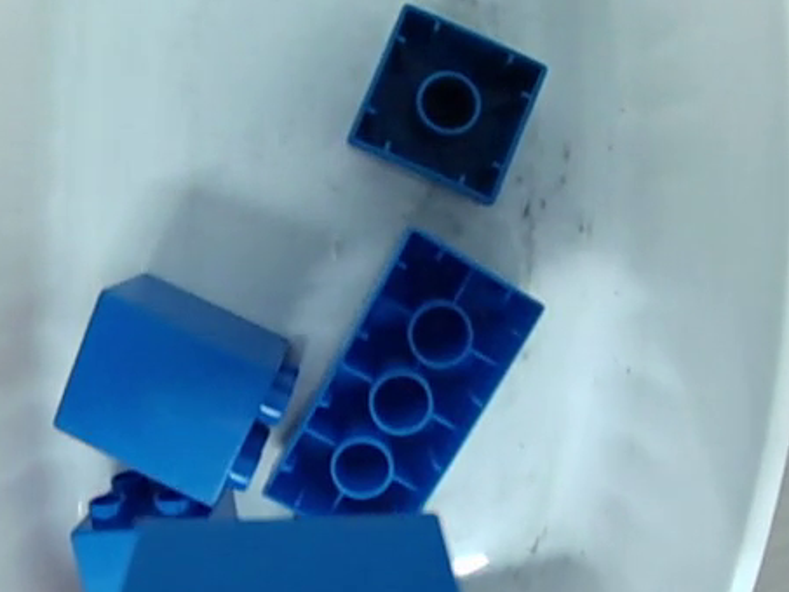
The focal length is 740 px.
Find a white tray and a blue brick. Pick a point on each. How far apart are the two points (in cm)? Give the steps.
White tray: at (119, 53), depth ≈ 15.6 cm
Blue brick: at (438, 336), depth ≈ 14.4 cm
Gap in the image plane ≈ 9.9 cm
Depth gap = 15.6 - 14.4 = 1.2 cm
Straight-line distance = √(gap in the image plane² + depth gap²) = √(9.9² + 1.2²) = 10.0 cm
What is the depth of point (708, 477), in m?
0.12
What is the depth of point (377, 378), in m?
0.14
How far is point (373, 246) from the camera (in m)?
0.16
